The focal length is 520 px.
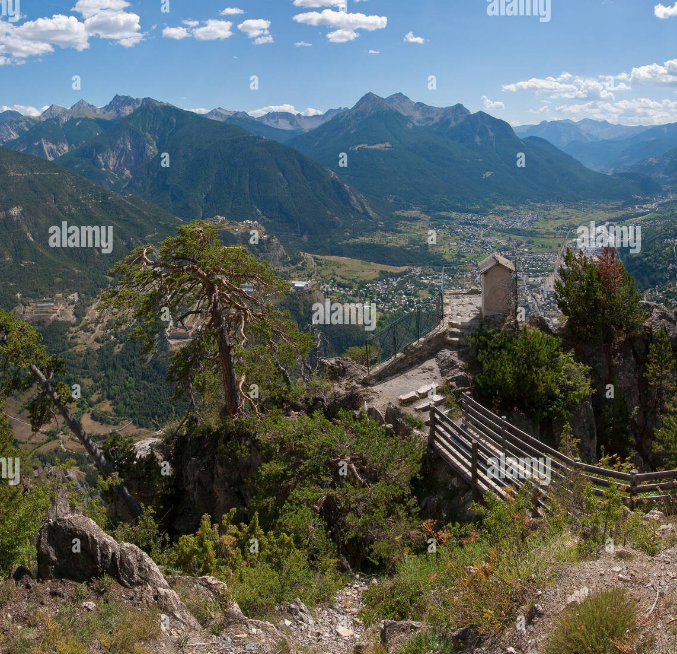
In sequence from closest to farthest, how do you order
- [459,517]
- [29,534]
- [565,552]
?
[565,552]
[459,517]
[29,534]

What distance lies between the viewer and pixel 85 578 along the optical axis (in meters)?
8.12

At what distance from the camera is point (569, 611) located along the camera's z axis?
572 centimetres

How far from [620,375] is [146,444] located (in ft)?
74.4

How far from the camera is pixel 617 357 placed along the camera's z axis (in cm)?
1870

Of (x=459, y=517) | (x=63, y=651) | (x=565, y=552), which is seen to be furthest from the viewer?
(x=459, y=517)

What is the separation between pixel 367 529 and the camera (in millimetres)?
11203

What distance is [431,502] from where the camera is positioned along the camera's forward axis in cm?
1247

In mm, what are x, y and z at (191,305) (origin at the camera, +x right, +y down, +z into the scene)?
(-4666, -656, 16592)

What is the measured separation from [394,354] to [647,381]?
30.1ft

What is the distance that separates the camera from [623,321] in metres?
18.6

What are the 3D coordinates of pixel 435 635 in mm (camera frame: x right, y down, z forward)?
(1291, 4111, 6777)

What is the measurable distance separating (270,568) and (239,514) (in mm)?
6273

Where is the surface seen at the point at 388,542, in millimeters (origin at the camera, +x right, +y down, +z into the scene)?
(1057, 4550, 10804)

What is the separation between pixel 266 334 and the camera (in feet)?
55.4

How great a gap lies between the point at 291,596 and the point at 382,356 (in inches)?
544

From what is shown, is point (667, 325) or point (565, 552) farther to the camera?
point (667, 325)

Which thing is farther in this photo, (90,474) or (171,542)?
(90,474)

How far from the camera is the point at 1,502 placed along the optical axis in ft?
49.9

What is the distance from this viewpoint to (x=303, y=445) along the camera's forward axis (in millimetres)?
13028

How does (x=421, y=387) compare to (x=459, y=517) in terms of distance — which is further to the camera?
(x=421, y=387)

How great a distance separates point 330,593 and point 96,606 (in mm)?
3984

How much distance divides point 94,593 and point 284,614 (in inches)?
117
